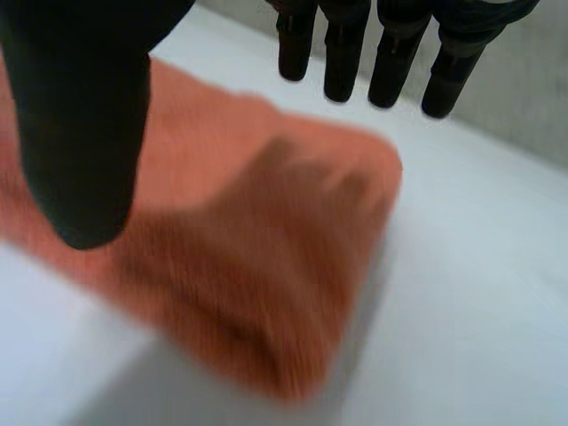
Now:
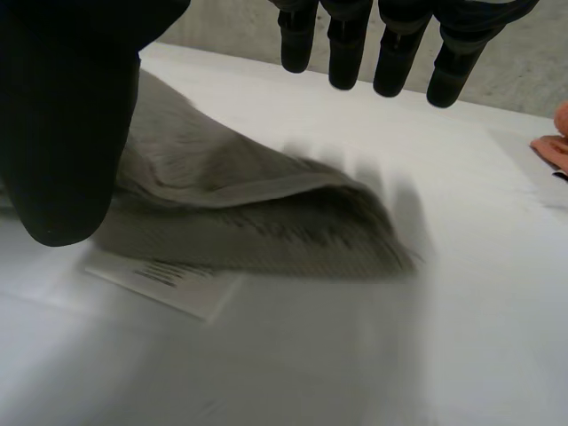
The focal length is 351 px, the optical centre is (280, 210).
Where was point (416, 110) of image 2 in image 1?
[483, 160]
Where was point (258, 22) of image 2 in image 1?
[365, 41]
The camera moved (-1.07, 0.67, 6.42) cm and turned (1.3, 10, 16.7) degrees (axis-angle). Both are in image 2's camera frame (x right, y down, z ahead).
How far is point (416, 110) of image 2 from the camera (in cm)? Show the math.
In image 1: (483, 160)
Lens distortion: small
Corrected for the turn = (483, 160) rotated by (-1.3, -10, -16.7) degrees = (389, 128)
Shift in x = 389 - 416 = -27 px
Pixels from centre = 389 - 280 = 109 px
Depth = (focal length * move right - pixels from centre * move ahead) / shift = (351 * (-1.07) - 109 * 6.42) / (-27) = (-375.57 - 699.78) / (-27) = -1075.35 / (-27) = 39.8 cm
